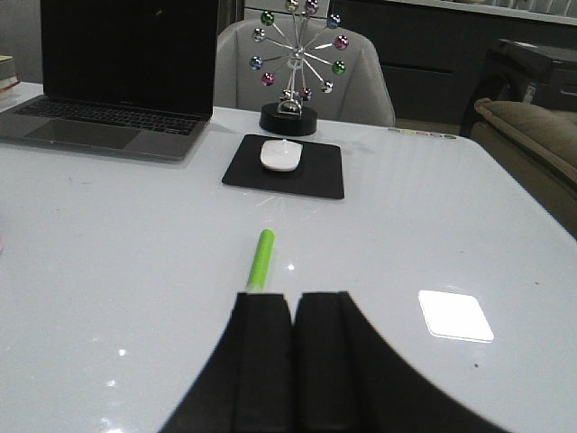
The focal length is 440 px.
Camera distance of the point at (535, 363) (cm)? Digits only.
35.6
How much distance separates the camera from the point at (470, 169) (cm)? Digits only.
73.2
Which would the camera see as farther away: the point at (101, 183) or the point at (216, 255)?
point at (101, 183)
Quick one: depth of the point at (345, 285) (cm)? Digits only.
41.8
